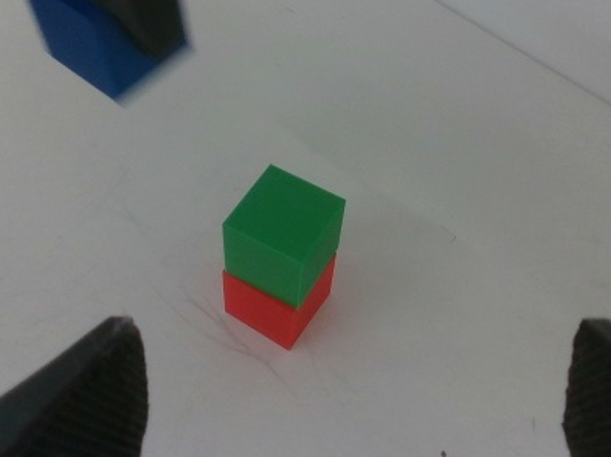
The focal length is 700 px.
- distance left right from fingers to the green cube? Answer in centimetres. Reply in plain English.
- In the left-right direction, the green cube is displaced from the claw by 2.9 centimeters left.
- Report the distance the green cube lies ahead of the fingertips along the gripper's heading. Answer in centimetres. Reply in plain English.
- Looking down the gripper's axis, the fingertips are behind the green cube by 25.2 centimeters.
